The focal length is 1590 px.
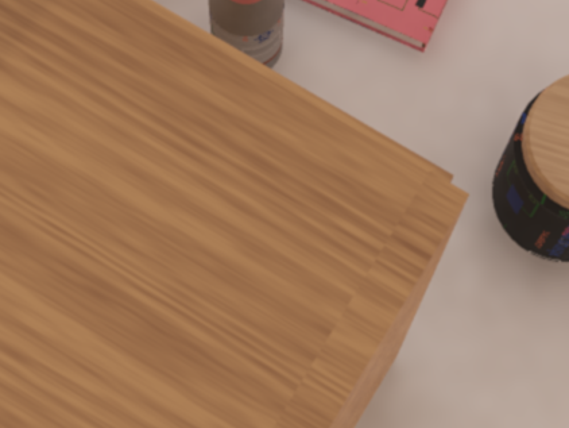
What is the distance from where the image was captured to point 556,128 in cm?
83.9

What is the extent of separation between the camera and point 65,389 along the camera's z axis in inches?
22.70

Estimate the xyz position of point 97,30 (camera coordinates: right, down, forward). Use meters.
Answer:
(-0.071, -0.070, 0.614)

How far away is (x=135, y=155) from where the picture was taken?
0.601 meters

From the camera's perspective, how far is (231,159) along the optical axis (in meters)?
0.601

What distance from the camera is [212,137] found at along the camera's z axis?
603 mm

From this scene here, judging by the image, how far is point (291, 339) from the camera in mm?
583

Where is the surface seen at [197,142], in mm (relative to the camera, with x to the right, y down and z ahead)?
(-33, -27, 602)

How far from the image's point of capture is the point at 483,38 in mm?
972

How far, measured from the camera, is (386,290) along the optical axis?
587 mm

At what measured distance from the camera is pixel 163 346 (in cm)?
58.1
